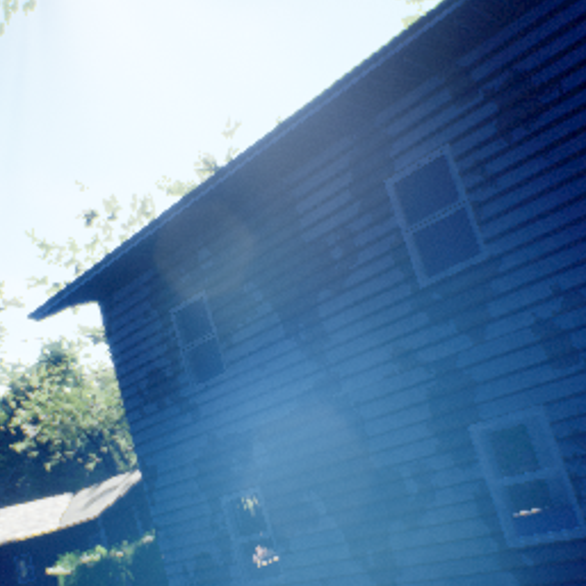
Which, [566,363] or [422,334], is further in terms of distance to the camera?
[422,334]

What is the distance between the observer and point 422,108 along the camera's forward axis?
997 centimetres

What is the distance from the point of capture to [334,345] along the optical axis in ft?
35.8

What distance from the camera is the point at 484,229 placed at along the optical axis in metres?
9.39

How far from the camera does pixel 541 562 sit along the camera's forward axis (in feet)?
29.1

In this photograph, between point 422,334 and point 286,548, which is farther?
point 286,548

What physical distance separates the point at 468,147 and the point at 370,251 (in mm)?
1935

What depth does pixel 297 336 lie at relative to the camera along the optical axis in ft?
37.3

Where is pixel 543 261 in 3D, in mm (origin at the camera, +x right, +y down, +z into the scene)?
(2936, -337, 8898)

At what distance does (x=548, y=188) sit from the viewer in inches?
350

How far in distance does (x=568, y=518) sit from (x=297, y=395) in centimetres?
854

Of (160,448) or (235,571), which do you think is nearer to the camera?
(235,571)

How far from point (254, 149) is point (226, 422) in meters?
4.79

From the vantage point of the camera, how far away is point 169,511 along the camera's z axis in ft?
44.0

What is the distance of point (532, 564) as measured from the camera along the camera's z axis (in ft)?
29.3

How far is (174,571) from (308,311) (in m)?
5.96

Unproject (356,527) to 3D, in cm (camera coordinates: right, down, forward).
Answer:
(92, 351, 1063)

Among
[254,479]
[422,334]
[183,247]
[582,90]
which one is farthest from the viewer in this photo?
[183,247]

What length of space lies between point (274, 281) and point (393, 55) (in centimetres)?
411

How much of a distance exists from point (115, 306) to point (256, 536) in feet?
17.8

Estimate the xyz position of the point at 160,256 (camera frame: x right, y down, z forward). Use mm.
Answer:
(-2448, -619, 13255)

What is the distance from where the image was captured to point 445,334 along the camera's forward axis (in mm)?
9716

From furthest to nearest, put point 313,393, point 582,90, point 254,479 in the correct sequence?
1. point 254,479
2. point 313,393
3. point 582,90
